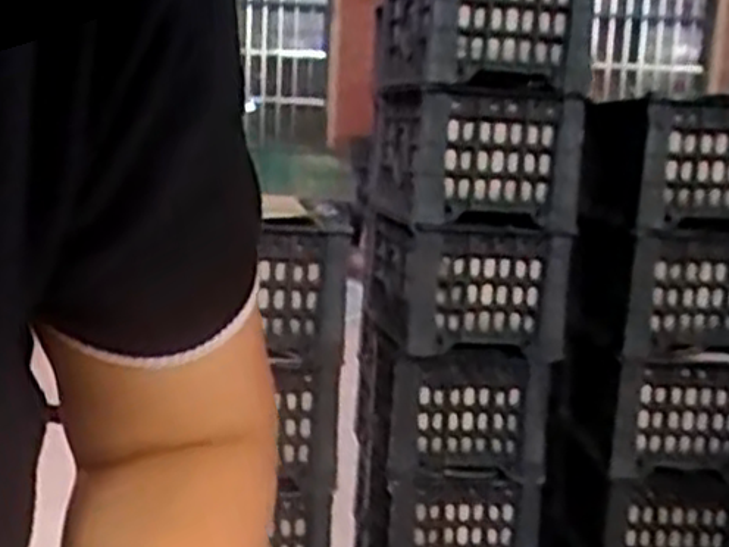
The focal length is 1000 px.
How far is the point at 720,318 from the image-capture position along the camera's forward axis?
4.169 feet

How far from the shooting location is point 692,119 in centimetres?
123.9

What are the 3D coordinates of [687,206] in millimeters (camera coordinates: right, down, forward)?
(393, -80, 1249)

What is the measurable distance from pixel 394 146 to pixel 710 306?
0.455m

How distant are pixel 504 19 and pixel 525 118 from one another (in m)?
0.114

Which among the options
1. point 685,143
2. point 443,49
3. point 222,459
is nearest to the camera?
point 222,459

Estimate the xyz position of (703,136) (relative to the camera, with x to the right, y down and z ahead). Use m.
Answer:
(0.421, -0.170, 1.284)

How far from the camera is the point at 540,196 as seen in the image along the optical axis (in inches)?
47.08

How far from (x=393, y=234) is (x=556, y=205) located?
0.750ft

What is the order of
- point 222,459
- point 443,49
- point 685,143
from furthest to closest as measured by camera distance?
point 685,143, point 443,49, point 222,459

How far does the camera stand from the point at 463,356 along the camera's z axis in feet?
4.088

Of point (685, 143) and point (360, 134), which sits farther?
point (360, 134)

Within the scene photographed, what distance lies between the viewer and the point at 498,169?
1207 millimetres

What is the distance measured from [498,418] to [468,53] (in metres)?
0.446

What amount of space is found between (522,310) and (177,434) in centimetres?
91.9

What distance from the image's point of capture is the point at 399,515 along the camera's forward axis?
1.242m

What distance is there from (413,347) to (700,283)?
1.239 feet

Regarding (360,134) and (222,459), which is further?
(360,134)

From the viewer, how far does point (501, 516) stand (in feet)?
4.215

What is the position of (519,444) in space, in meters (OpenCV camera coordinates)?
(0.197, 0.218, 1.268)

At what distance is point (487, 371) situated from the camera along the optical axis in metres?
1.250

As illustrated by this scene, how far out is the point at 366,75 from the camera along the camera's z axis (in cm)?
179.6

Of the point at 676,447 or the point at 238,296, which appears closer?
the point at 238,296
